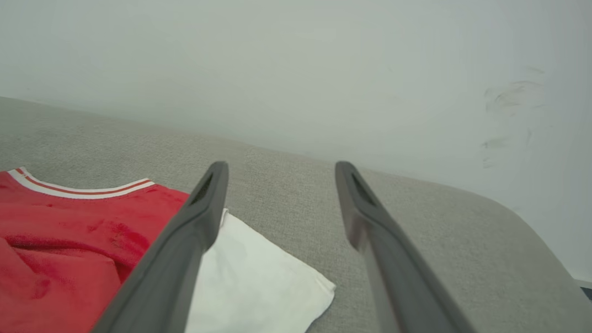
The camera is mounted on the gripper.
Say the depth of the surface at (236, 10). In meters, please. Roughly 0.473 meters.
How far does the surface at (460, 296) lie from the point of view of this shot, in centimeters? Roughly 25.6 centimeters.
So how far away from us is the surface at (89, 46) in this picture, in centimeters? Roughly 54.4 centimeters.
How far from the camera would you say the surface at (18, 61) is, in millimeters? Roughly 587 millimeters.
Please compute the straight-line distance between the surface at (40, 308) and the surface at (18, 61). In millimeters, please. Roughly 786 millimeters.
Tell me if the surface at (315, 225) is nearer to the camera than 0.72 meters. Yep.
